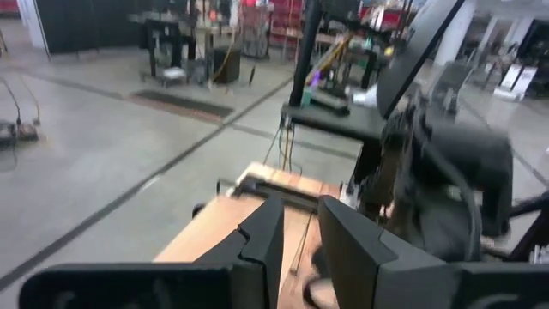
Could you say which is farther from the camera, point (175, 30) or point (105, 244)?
point (175, 30)

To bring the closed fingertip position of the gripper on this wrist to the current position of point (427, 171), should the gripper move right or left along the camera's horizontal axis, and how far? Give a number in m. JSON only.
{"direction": "right", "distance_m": 0.122}

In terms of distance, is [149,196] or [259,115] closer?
[149,196]

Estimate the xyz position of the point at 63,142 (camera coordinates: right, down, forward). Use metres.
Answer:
(-1.853, -0.124, 2.390)

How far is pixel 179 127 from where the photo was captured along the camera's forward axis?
2897mm

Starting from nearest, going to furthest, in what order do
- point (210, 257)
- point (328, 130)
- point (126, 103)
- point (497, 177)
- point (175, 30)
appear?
point (210, 257) < point (497, 177) < point (328, 130) < point (126, 103) < point (175, 30)

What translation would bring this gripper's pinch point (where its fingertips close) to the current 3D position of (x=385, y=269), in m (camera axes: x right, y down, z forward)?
(0.012, 0.003, -0.054)

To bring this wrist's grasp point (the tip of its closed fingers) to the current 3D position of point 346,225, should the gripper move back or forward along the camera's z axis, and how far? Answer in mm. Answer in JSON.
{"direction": "back", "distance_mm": 33}

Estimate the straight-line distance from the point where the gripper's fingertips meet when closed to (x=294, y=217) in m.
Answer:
0.663

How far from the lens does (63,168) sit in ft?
6.853

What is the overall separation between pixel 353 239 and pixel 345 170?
2613 millimetres

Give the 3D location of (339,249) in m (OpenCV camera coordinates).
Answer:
(0.018, 0.026, 0.079)

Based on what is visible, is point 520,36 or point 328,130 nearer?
point 328,130

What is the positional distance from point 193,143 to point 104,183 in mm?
856

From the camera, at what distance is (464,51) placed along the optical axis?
4.540m

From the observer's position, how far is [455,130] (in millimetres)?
237

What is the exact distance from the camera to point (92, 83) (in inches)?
144.70

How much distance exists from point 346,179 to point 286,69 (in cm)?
381.3

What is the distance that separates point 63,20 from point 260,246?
18.325ft

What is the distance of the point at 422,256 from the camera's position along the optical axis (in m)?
0.061

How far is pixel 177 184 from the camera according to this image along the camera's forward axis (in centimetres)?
210.4

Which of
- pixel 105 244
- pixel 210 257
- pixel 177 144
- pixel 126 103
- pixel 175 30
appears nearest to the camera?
pixel 210 257

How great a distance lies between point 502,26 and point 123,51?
643.7 centimetres

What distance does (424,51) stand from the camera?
84.1 centimetres

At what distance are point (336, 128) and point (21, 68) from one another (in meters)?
4.841

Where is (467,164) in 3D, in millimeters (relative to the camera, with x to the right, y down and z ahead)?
(158, 6, 228)

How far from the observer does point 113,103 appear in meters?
3.223
